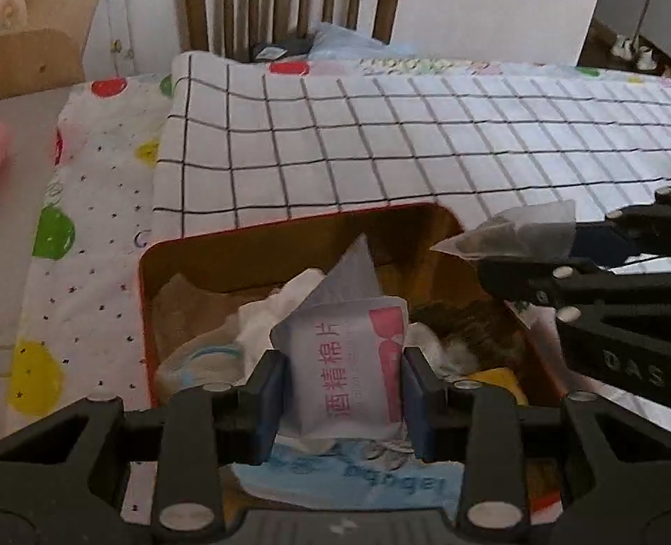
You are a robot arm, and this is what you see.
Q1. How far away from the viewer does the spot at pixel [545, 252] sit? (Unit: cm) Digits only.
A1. 20.0

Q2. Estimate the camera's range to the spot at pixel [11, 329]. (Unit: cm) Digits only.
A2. 29.2

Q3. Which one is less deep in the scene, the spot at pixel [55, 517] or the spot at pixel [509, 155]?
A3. spot at pixel [55, 517]

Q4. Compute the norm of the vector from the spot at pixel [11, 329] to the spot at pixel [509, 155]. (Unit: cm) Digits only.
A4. 42.7

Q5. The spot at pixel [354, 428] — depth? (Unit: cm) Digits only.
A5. 15.1

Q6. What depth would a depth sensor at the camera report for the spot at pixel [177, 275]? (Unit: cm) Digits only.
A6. 28.7

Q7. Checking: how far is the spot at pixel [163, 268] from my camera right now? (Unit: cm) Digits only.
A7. 27.8

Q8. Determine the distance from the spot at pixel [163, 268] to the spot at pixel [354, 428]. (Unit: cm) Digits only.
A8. 16.9

